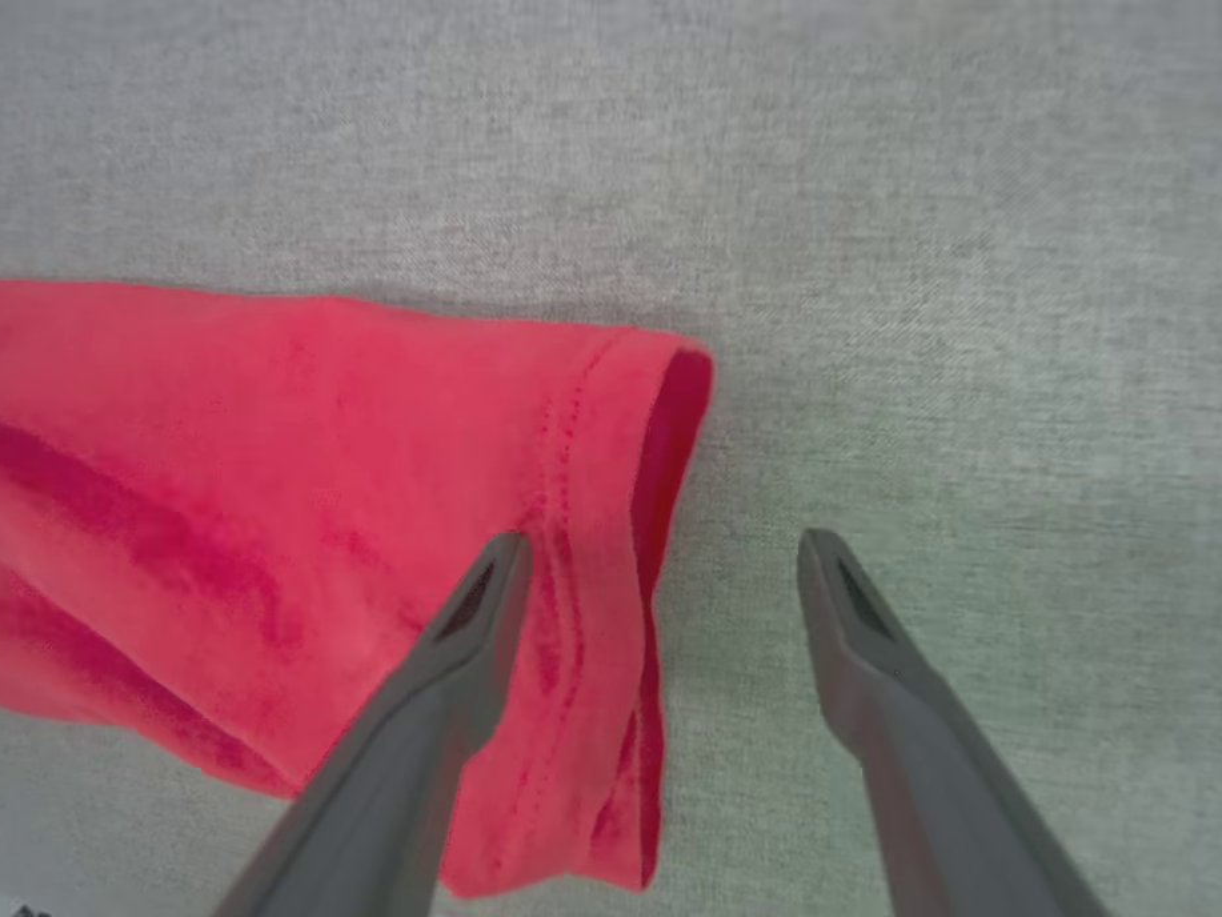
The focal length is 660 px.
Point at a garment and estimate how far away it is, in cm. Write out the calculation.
Pixel: (160, 492)
Edge pixels: (209, 770), (258, 298)
Size in pixels = sqrt((258 - 209)**2 + (770 - 298)**2) = 475 px
Real size ~ 10.9 cm
Distance = focal length * real size / size in pixels = 660 * 10.9 / 475 = 15.1 cm
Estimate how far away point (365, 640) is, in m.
0.14
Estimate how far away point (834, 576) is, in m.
0.10
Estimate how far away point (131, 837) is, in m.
0.19
